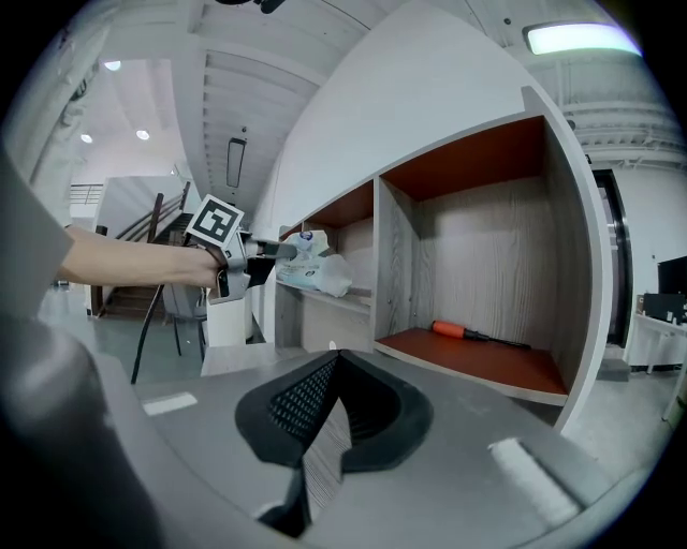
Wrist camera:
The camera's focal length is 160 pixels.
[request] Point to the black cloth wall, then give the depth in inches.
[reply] Not in frame.
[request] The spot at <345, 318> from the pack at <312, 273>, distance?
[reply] 11 inches.
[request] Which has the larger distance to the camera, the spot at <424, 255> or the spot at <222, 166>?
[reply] The spot at <222, 166>.
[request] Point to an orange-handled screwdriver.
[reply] <464, 334>
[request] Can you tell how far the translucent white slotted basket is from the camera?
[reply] Not in the image.
